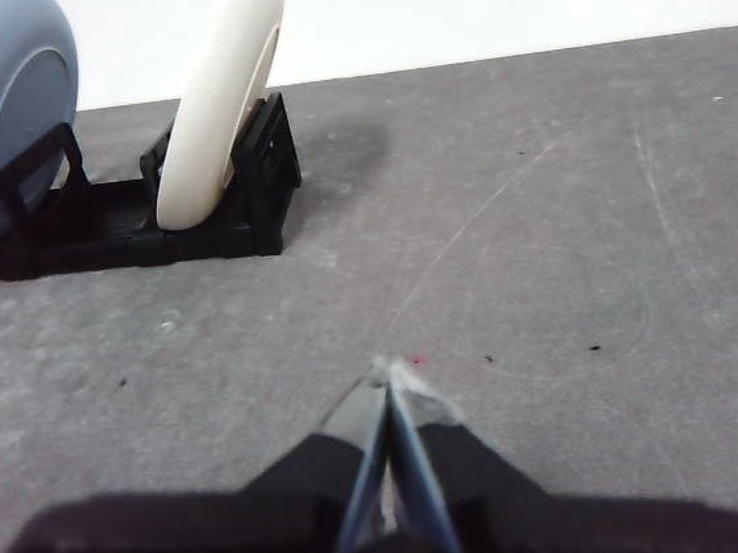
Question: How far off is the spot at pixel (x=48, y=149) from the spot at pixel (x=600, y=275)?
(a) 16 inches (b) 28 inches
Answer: a

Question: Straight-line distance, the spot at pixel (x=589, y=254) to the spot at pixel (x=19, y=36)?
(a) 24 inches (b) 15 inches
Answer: b

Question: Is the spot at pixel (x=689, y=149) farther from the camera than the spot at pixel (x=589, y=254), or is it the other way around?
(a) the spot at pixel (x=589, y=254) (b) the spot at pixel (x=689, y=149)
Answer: b

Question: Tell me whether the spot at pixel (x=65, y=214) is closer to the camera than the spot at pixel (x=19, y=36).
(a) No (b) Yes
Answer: a

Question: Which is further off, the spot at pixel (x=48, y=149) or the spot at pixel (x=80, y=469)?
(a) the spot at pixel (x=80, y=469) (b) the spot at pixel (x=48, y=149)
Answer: b

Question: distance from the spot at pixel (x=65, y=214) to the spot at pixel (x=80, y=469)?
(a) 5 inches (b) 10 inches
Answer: b

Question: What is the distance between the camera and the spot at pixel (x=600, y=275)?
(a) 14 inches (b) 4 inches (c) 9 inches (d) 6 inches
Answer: a

